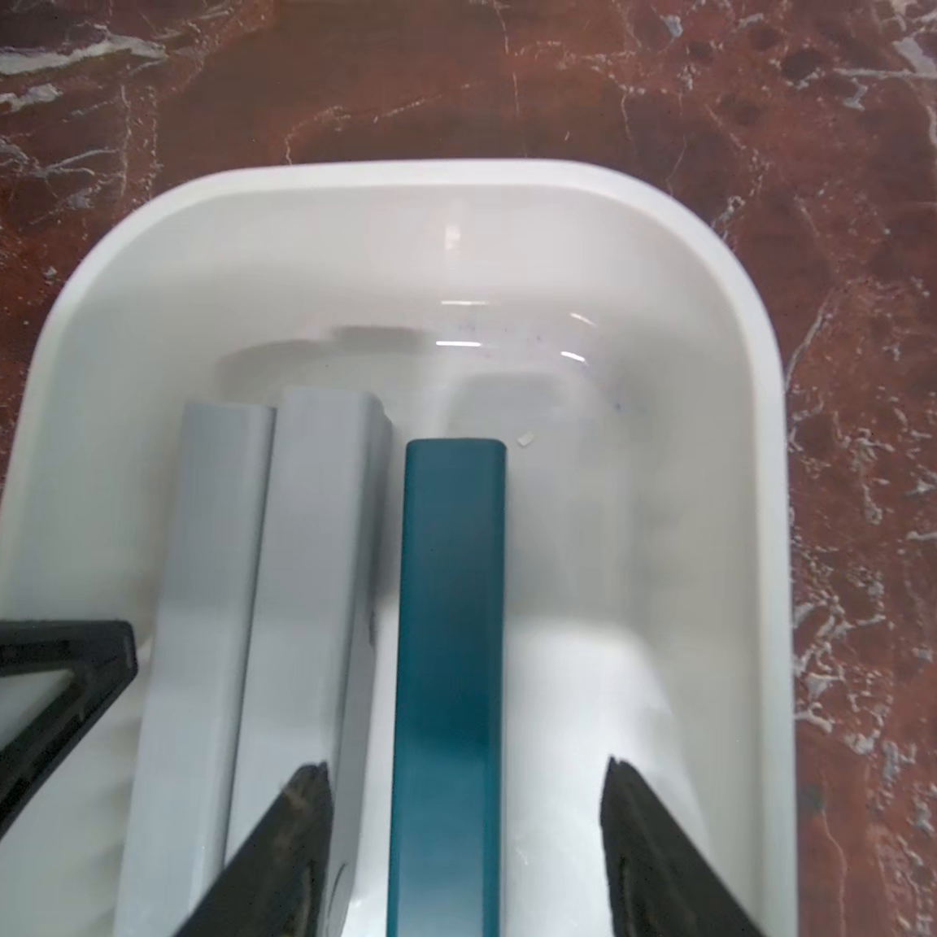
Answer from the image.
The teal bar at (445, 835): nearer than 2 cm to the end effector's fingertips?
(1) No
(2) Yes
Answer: (1)
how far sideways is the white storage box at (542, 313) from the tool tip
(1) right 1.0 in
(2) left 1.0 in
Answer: (1)
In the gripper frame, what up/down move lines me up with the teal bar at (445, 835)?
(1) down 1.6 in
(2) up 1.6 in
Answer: (1)
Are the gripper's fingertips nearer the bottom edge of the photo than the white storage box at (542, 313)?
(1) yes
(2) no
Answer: (1)
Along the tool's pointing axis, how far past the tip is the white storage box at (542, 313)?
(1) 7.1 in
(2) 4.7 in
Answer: (2)
